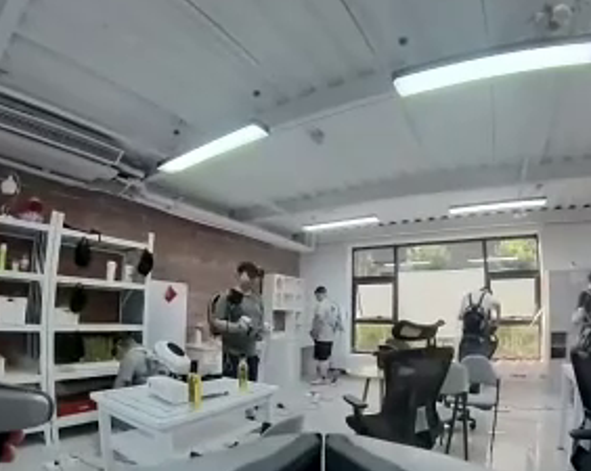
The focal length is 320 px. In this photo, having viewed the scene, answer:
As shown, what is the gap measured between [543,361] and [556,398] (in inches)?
27.38

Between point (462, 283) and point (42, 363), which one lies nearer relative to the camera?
point (42, 363)

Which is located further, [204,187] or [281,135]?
[204,187]

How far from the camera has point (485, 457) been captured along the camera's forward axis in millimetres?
1888

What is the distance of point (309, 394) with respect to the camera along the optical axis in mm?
4142

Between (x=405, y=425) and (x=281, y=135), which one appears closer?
(x=405, y=425)

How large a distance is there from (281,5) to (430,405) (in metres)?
2.549

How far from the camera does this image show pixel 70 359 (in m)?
2.535

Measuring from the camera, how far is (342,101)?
2.224m

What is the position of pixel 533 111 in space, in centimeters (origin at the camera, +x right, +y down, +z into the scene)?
(196.3, -111.6, 221.0)

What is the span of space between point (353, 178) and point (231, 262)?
2.435 meters

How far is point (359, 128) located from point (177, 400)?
2.612m

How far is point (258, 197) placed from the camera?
4679 millimetres

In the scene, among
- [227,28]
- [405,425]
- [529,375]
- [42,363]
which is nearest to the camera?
[405,425]

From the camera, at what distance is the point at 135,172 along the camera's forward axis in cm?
343.2

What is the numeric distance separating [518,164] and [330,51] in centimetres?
253.8

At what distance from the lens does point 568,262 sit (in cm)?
359.4

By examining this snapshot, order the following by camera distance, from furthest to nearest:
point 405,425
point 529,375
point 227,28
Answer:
point 529,375 → point 227,28 → point 405,425

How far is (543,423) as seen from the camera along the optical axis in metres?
2.321

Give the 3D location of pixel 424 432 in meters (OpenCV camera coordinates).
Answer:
(0.774, 1.186, 1.585)

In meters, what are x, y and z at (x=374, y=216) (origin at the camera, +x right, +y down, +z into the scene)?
(1.105, -0.283, 4.402)

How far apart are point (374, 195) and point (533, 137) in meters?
1.999

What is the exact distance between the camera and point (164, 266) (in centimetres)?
411.1
